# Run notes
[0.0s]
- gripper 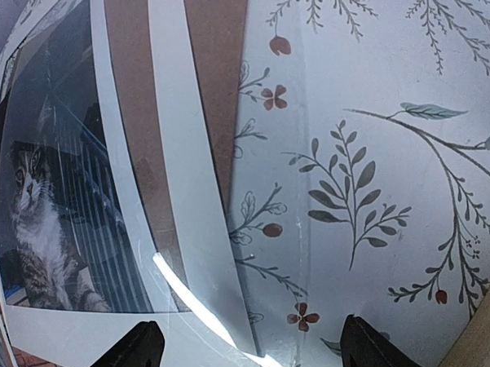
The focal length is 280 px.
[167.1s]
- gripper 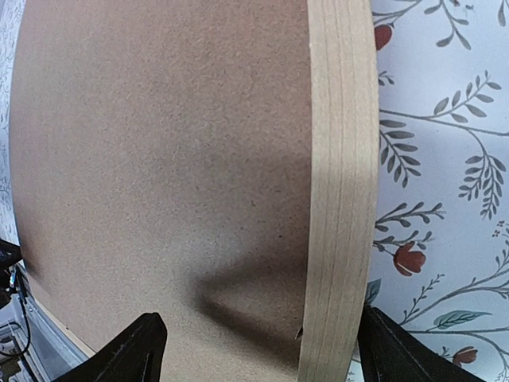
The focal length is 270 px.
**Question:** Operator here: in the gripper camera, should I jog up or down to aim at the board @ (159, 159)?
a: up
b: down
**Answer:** a: up

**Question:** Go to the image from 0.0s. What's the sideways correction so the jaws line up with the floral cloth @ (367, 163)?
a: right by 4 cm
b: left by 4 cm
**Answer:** a: right by 4 cm

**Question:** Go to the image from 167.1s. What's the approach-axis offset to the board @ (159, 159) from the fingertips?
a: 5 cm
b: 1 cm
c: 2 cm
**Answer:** a: 5 cm

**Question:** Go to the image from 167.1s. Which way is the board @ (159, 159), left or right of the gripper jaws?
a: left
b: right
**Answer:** a: left

